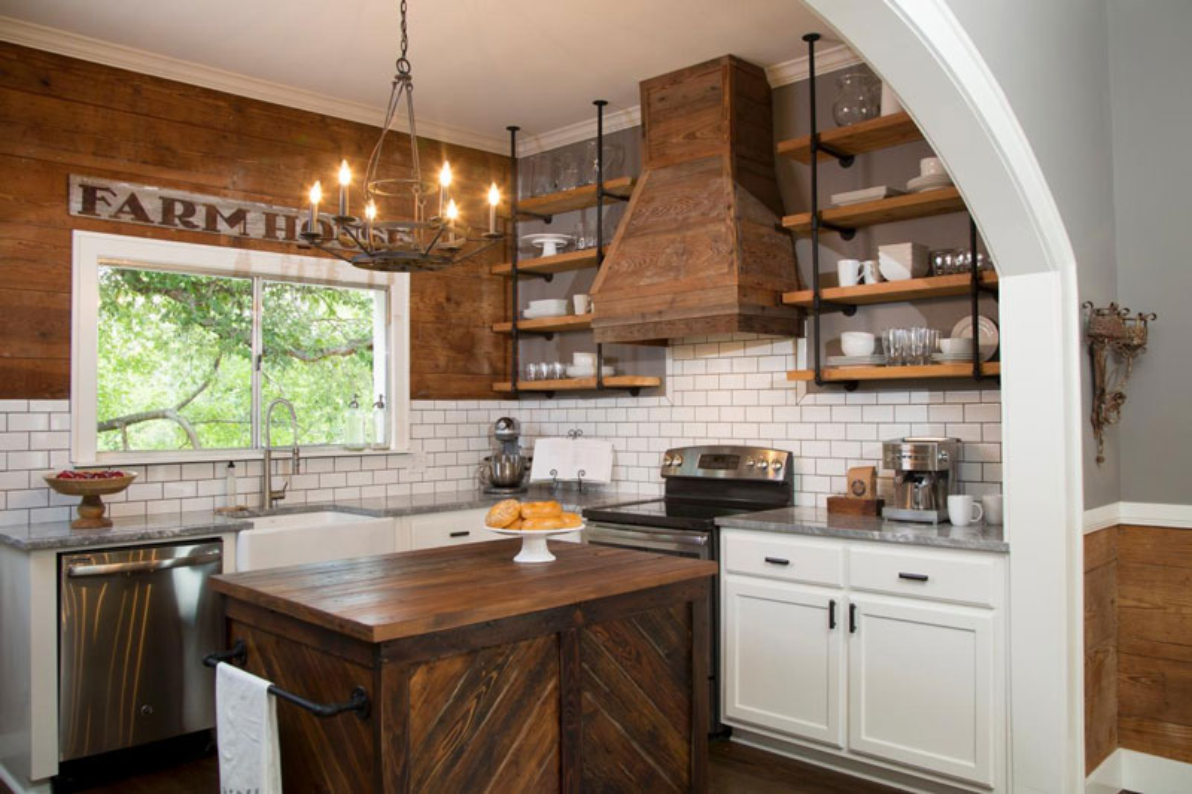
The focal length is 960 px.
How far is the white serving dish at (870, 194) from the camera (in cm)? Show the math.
Edges: (829, 202), (900, 190)
True size: about 29.7 cm
Size in pixels = sqrt((900 - 829)^2 + (202 - 190)^2) = 72 px
Distance from the camera = focal length * true size / size in pixels = 960 * 29.7 / 72 = 396.0 cm
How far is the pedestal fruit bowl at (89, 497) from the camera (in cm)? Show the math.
Edges: (45, 476), (137, 476)
True size: about 36.3 cm
Size in pixels = 137 - 45 = 92 px
Distance from the camera = focal length * true size / size in pixels = 960 * 36.3 / 92 = 378.8 cm
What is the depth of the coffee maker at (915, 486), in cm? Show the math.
Edges: (920, 437), (920, 523)
True size: about 33.0 cm
Size in pixels = 523 - 437 = 86 px
Distance from the camera = focal length * true size / size in pixels = 960 * 33.0 / 86 = 368.4 cm
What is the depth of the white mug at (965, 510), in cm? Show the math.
Edges: (947, 510), (984, 510)
True size: about 13.9 cm
Size in pixels = 984 - 947 = 37 px
Distance from the camera = focal length * true size / size in pixels = 960 * 13.9 / 37 = 360.6 cm
